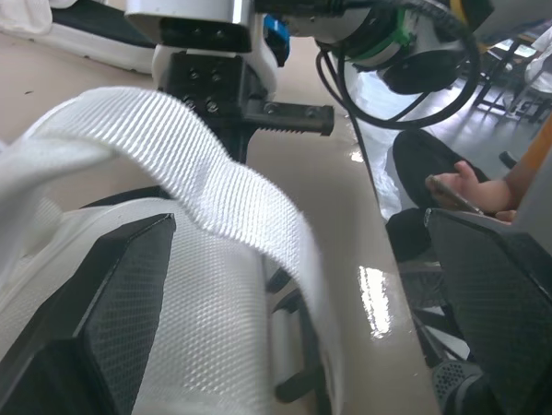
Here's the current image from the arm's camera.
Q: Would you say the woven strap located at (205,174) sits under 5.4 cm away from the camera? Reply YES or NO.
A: NO
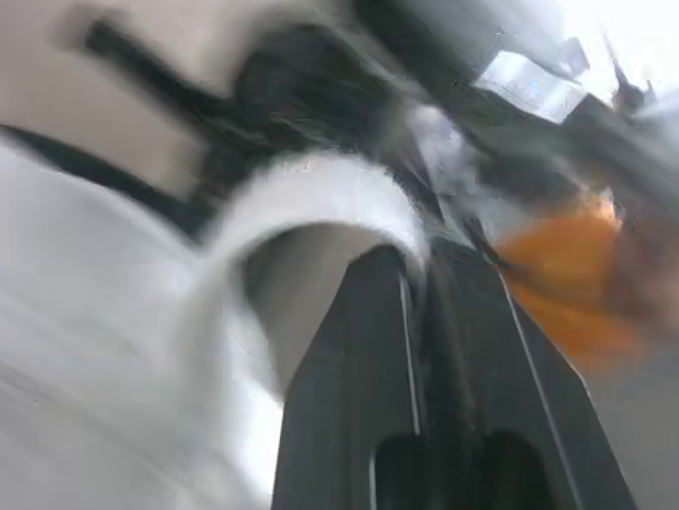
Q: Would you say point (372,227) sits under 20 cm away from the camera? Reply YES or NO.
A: YES
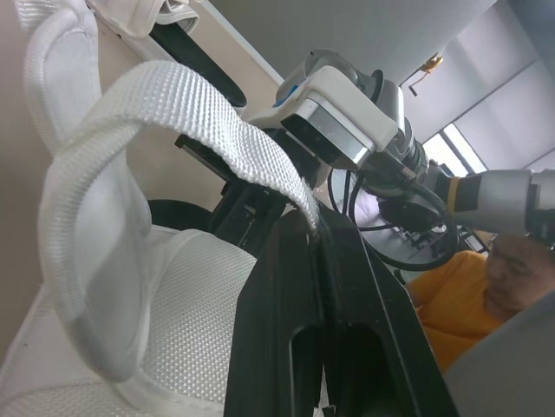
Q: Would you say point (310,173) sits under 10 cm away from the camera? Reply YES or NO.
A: NO
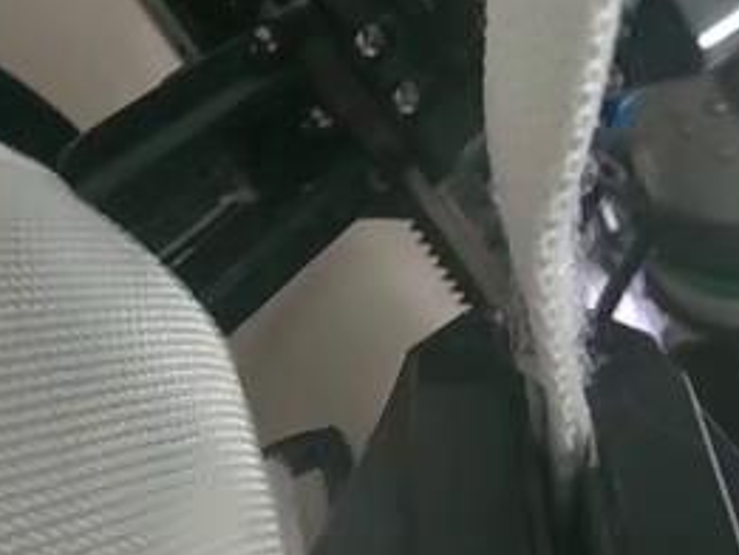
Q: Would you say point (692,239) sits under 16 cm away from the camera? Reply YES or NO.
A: NO
